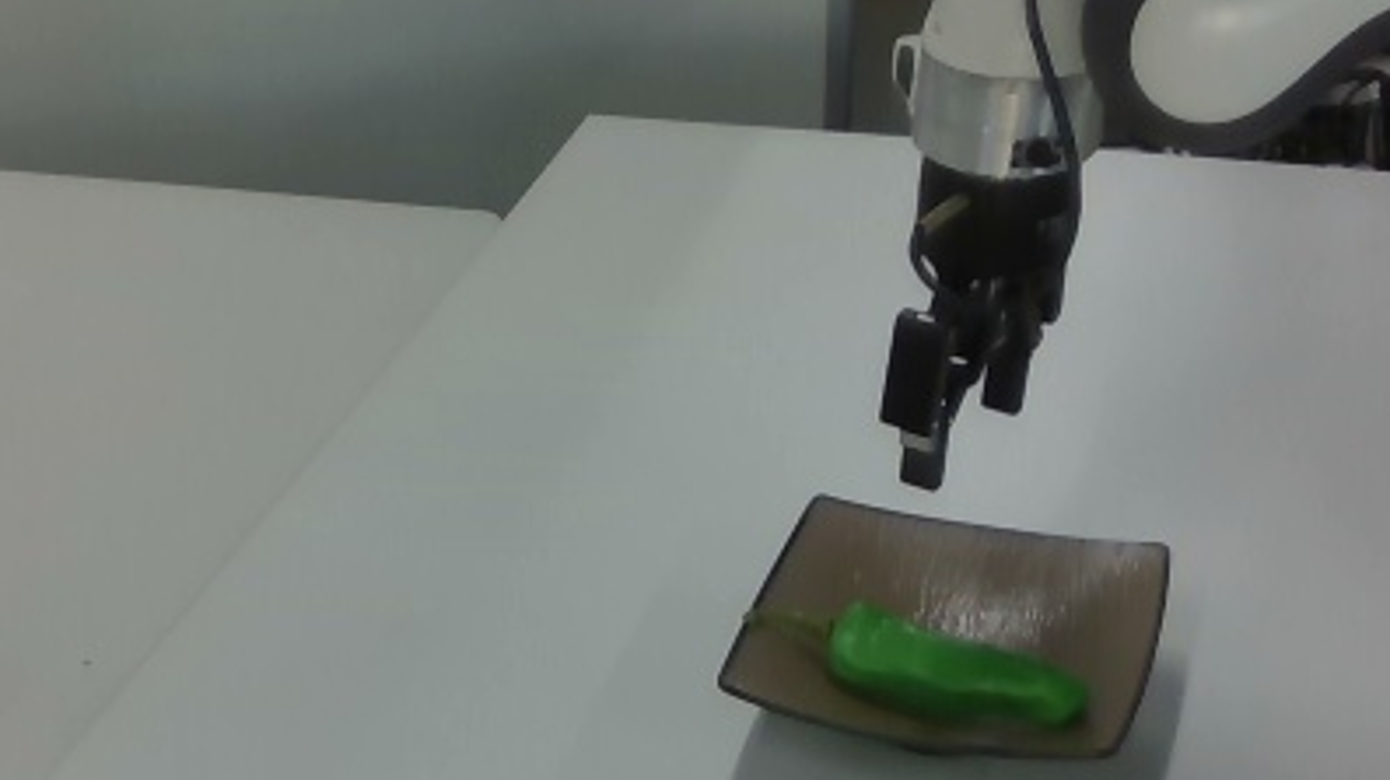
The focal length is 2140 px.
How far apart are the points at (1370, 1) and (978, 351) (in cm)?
27.1
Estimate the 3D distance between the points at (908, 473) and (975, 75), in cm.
20.9
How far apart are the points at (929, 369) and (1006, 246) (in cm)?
6.7
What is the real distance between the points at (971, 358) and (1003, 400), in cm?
10.3
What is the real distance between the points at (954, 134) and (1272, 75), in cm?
17.5
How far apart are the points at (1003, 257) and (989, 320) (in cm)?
4.3
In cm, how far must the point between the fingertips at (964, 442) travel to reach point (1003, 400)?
4.3
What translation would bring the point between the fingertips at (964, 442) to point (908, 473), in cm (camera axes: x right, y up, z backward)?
-3.8, -2.1, 3.8
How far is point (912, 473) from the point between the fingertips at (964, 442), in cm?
5.8
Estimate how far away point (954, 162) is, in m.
1.000
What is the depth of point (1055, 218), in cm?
102.1
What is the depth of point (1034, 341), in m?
1.129
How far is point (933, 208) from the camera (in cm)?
103.2
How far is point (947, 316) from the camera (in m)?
1.039
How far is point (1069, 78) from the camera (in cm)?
96.7
